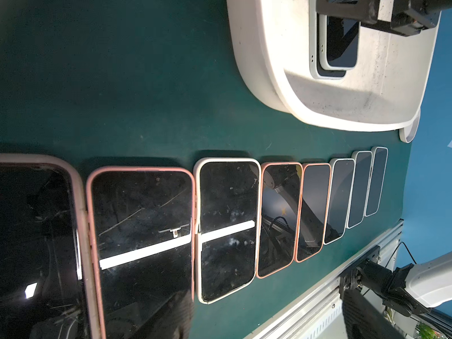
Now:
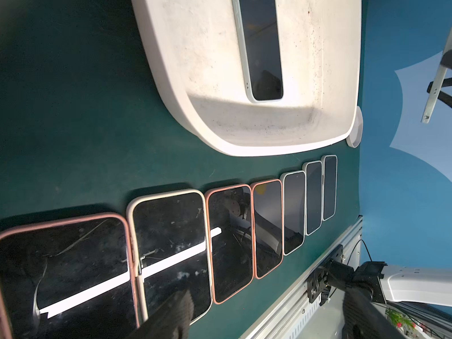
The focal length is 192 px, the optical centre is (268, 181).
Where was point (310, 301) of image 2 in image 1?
[341, 297]
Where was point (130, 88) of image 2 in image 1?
[208, 48]
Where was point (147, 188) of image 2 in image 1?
[212, 150]
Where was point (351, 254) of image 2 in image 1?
[390, 257]
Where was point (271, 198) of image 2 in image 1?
[319, 183]
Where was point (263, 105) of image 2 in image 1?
[324, 82]
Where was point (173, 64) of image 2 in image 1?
[270, 11]
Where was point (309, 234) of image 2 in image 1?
[349, 227]
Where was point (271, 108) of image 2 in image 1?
[331, 86]
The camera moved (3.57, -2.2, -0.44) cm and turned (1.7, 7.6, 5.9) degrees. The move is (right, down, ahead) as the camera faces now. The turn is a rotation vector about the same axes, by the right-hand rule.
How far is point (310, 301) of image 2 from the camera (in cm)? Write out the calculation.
Same point in image 1: (341, 297)
Lens distortion: small, but non-square pixels can throw off triangulation
Depth ≈ 46.5 cm
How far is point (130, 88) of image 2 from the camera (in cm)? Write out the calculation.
Same point in image 1: (208, 48)
Lens distortion: small, but non-square pixels can throw off triangulation
Depth ≈ 17.0 cm
